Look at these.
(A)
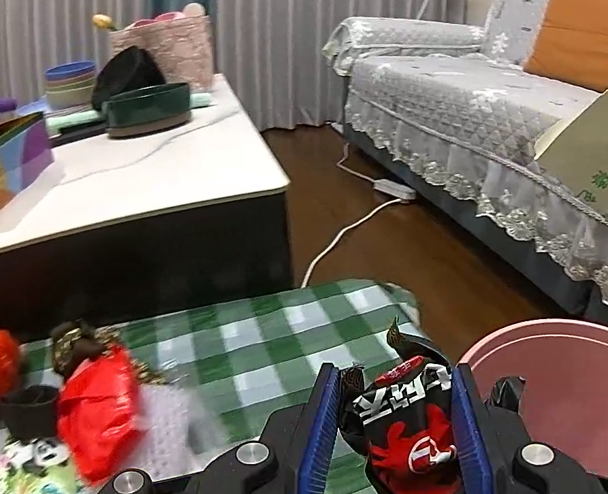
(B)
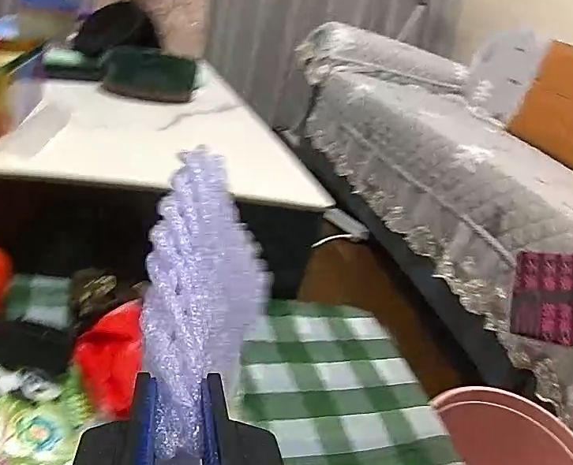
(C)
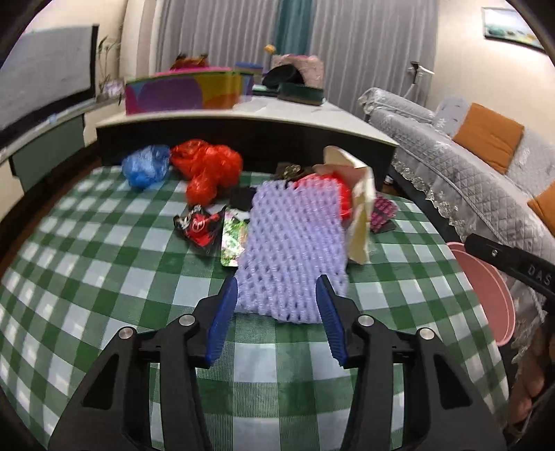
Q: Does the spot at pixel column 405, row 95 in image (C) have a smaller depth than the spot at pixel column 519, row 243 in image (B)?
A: nope
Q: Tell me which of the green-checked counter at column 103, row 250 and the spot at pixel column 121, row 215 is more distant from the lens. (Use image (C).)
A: the spot at pixel column 121, row 215
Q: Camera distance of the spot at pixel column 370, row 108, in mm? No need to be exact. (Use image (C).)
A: approx. 1391 mm
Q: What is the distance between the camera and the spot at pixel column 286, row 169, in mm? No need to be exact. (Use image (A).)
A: approx. 1666 mm
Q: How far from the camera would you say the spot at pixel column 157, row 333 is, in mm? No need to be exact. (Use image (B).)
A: approx. 133 mm
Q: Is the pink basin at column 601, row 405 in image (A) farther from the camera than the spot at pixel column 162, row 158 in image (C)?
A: yep
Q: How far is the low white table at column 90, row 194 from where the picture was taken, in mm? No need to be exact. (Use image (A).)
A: approx. 370 mm
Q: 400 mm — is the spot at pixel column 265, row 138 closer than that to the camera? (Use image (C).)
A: yep
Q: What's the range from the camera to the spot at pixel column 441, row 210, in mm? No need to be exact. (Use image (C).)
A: approx. 702 mm
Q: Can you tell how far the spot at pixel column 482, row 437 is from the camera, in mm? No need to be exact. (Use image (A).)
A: approx. 74 mm
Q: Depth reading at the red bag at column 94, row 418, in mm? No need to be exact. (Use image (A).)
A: approx. 205 mm
